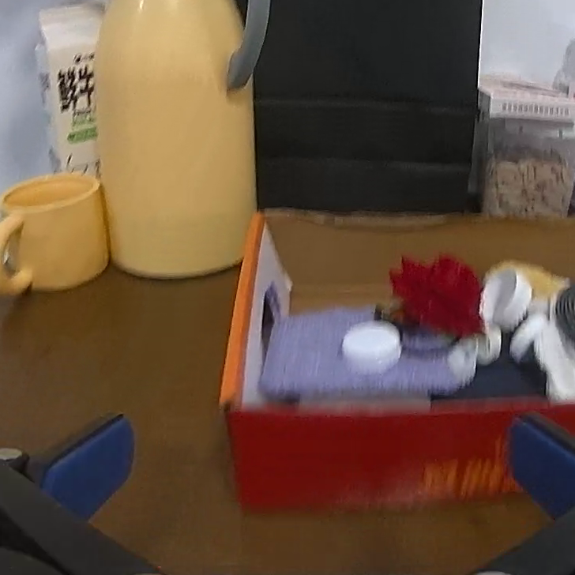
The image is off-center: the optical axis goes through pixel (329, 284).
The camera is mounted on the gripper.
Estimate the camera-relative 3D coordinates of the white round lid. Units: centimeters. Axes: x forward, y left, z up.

30.9, -2.6, -3.9

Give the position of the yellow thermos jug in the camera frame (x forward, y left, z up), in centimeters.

44.3, 11.6, 13.6

